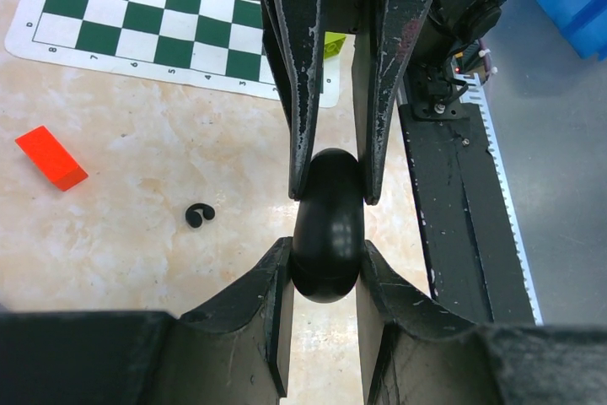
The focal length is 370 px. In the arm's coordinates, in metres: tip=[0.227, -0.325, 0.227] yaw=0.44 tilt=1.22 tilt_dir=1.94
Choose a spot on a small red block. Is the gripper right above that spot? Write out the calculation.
Small red block: pixel (38, 143)
Where the gripper would land: (323, 249)
Offset right in the picture ≈ -0.213 m
Offset up in the picture ≈ 0.117 m
Picture right, in the arm's axes = (cos(yaw), sin(yaw)) = (cos(0.44), sin(0.44)) = (0.905, 0.426)
Picture up, in the arm's axes = (-sin(yaw), cos(yaw)) = (-0.426, 0.905)
Move = offset right · picture right + offset up · picture up = -0.213 · (0.905, 0.426) + 0.117 · (-0.426, 0.905) = (-0.243, 0.015) m
Goal = tip + move = (0.227, -0.325) + (-0.243, 0.015) = (-0.016, -0.310) m
Distance to move = √((-0.243)² + 0.015²) = 0.243 m
Lined up (within 0.02 m)? 0.243 ≥ 0.02, so no
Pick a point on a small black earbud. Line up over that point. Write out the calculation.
Small black earbud: pixel (192, 215)
Where the gripper would land: (323, 249)
Offset right in the picture ≈ -0.084 m
Offset up in the picture ≈ 0.070 m
Picture right, in the arm's axes = (cos(yaw), sin(yaw)) = (cos(0.44), sin(0.44)) = (0.905, 0.426)
Picture up, in the arm's axes = (-sin(yaw), cos(yaw)) = (-0.426, 0.905)
Move = offset right · picture right + offset up · picture up = -0.084 · (0.905, 0.426) + 0.070 · (-0.426, 0.905) = (-0.106, 0.028) m
Goal = tip + move = (0.227, -0.325) + (-0.106, 0.028) = (0.121, -0.297) m
Distance to move = √((-0.106)² + 0.028²) = 0.110 m
Lined up before the move (within 0.02 m)? 0.110 ≥ 0.02, so no
